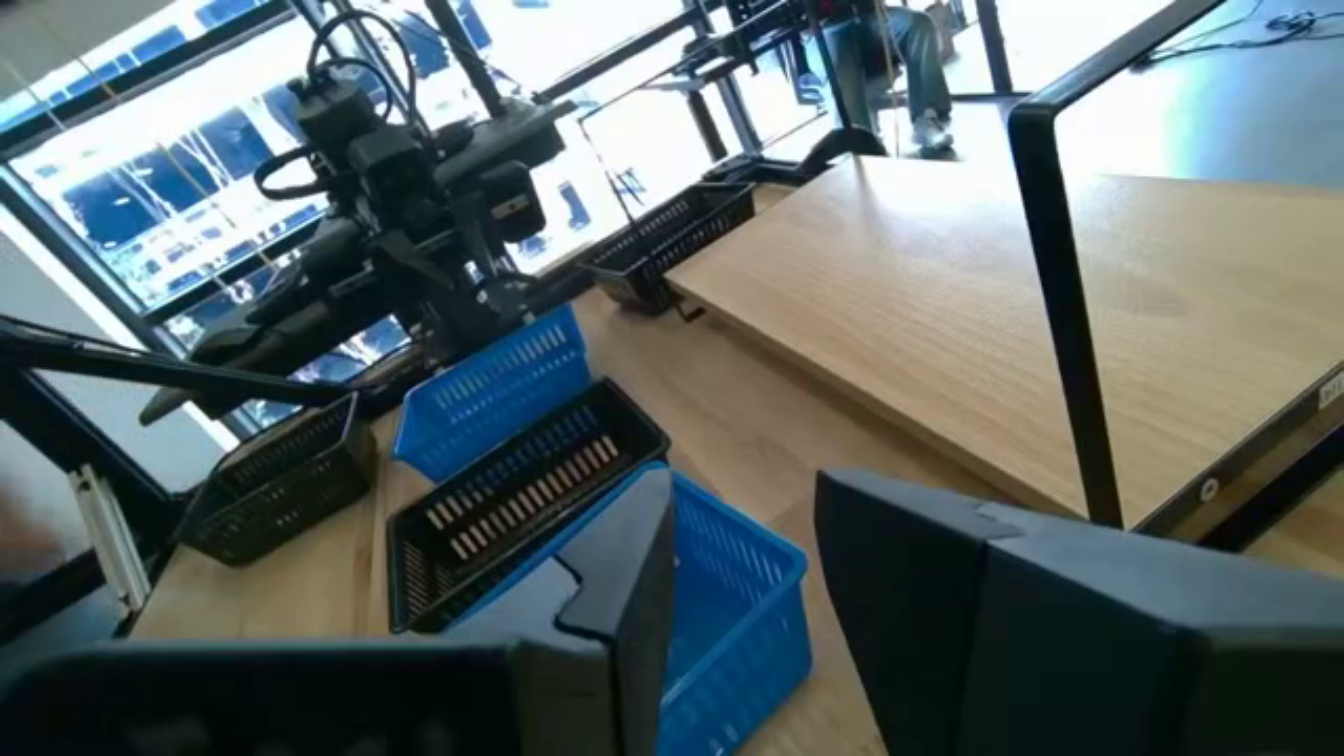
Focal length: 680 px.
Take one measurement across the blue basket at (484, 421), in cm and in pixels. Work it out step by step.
Real size ~ 17.6 cm
Opposite edges: (394, 457), (581, 336)
Size in the image = sqrt((581 - 394)**2 + (457 - 336)**2) = 223 px
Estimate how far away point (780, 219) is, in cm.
53.4
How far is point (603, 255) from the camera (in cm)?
74.7
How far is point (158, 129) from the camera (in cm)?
291.0
